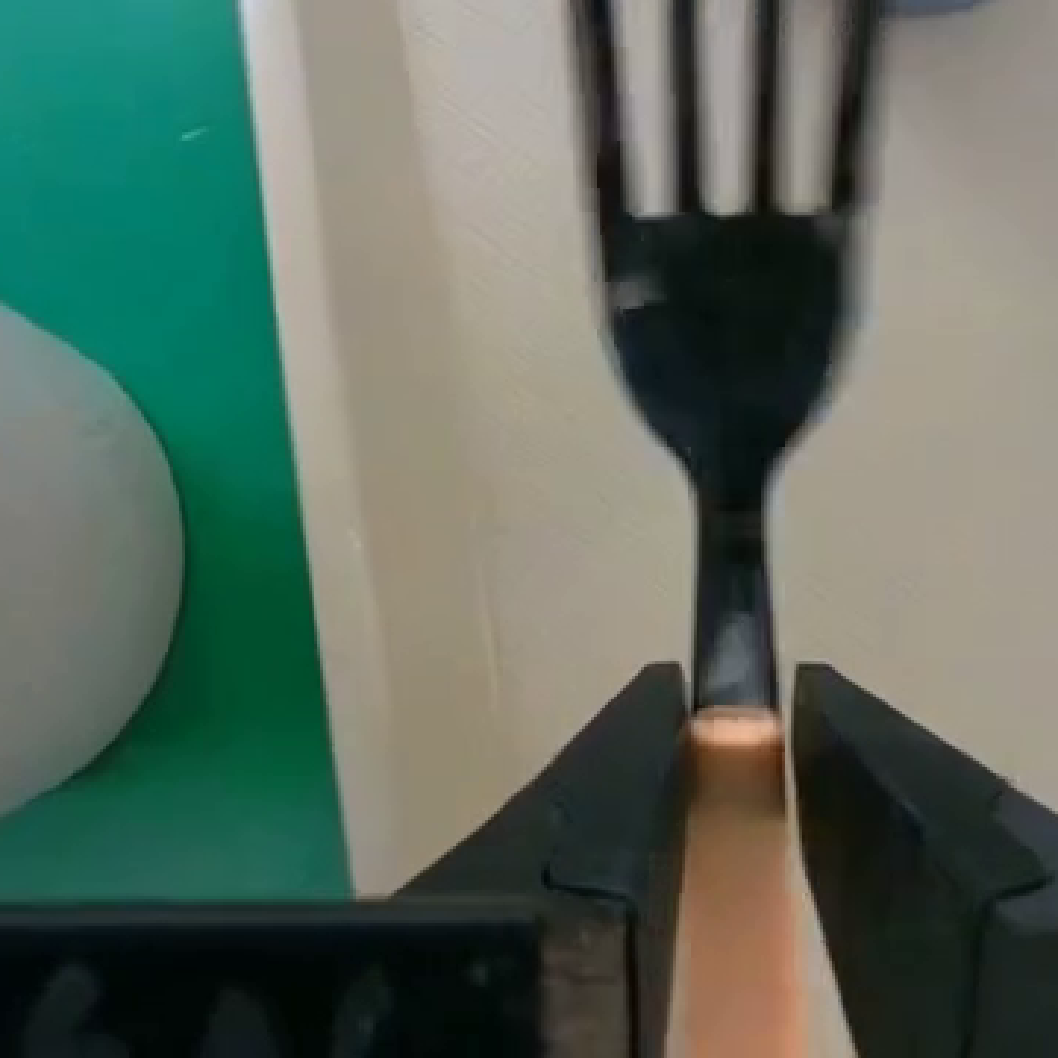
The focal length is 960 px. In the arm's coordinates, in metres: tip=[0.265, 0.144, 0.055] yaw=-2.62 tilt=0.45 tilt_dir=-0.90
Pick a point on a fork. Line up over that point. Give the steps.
Fork: at (724, 283)
Where the gripper would land: (739, 705)
Error right in the picture ≈ -0.001 m
Error up in the picture ≈ 0.043 m
Picture right, in the arm's axes = (cos(yaw), sin(yaw)) = (cos(-2.62), sin(-2.62)) = (-0.867, -0.498)
Picture up, in the arm's axes = (-sin(yaw), cos(yaw)) = (0.498, -0.867)
Move = error right × picture right + error up × picture up = -0.001 × (-0.867, -0.498) + 0.043 × (0.498, -0.867) = (0.022, -0.037) m
New position = tip + move = (0.265, 0.144) + (0.022, -0.037) = (0.287, 0.107) m
Length of the move = √(0.022² + (-0.037)²) = 0.043 m
Lined up before moving (within 0.02 m)? 0.043 ≥ 0.02, so no
